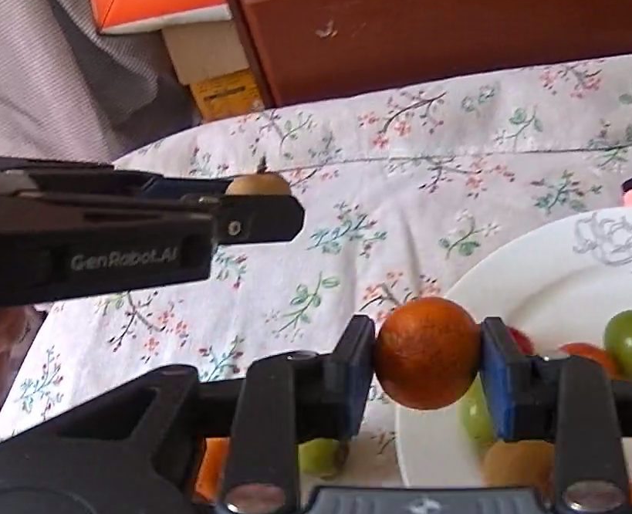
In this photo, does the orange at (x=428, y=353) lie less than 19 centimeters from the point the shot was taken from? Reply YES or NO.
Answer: YES
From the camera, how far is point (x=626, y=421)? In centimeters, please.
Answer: 8.1 centimeters
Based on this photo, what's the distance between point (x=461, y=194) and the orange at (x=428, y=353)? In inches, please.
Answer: 9.0 inches
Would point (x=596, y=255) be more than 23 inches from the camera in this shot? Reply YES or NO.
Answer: NO
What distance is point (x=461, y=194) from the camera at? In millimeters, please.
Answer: 340 millimeters
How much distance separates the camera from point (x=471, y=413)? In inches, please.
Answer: 8.3 inches
